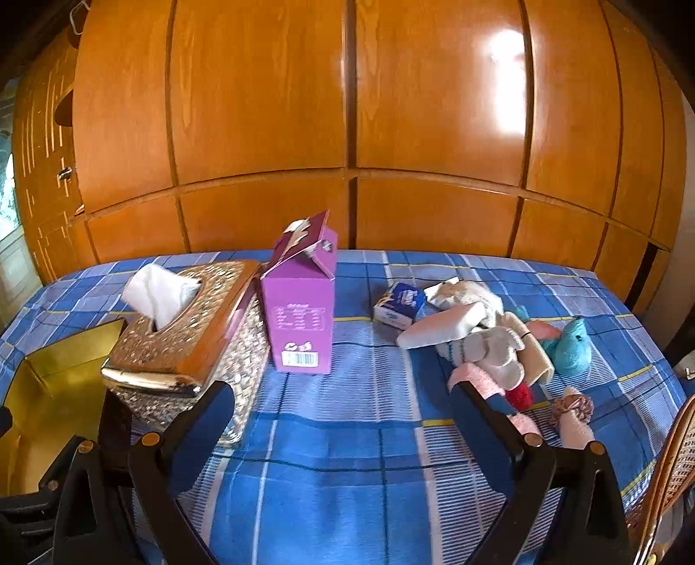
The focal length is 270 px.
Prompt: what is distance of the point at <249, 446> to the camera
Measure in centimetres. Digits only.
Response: 19.6

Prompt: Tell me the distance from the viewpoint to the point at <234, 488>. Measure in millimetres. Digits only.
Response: 161

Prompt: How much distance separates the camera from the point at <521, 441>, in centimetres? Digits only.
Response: 5.9

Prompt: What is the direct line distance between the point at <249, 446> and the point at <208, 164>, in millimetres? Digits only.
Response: 515

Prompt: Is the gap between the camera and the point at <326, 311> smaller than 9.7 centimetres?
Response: Nope.

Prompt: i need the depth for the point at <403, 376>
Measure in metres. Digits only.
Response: 0.278

